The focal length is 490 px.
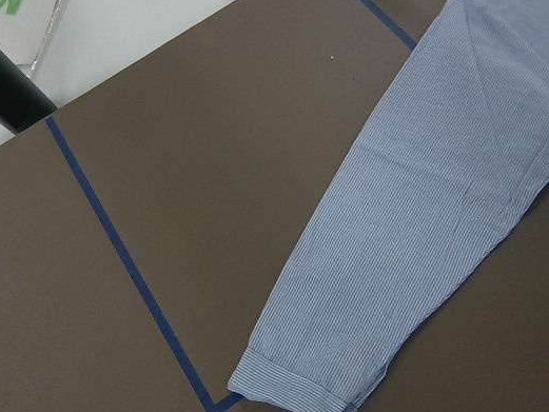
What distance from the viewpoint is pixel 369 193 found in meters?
0.51

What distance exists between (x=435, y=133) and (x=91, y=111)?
0.40 metres

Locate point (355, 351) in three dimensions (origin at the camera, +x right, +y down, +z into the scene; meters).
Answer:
(0.075, 0.135, 0.452)

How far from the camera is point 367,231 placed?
0.49m

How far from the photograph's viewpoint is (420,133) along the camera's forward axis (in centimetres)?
52.5

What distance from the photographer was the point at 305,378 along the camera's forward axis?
0.45 meters

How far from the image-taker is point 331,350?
1.494ft

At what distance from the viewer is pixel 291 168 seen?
1.745 ft

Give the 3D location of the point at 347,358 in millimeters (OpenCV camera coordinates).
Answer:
(67, 141, 450)

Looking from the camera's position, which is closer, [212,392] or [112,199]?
[212,392]

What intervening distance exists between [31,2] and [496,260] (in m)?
0.80

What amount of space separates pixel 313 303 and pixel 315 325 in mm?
20

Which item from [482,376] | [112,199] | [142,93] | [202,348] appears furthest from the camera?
[142,93]

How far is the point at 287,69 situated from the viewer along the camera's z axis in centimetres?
57.9

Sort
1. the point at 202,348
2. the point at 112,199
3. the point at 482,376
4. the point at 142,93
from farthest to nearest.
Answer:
the point at 142,93 → the point at 112,199 → the point at 202,348 → the point at 482,376

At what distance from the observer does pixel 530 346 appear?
1.433ft

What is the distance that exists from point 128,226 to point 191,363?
0.535 ft

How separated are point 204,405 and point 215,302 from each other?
0.10 m

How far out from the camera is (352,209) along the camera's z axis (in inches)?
19.88

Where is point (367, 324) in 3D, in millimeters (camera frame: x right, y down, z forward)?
(88, 112, 462)

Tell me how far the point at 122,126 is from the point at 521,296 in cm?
46.3

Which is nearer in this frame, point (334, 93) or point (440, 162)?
point (440, 162)

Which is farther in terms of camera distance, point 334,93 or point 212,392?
point 334,93
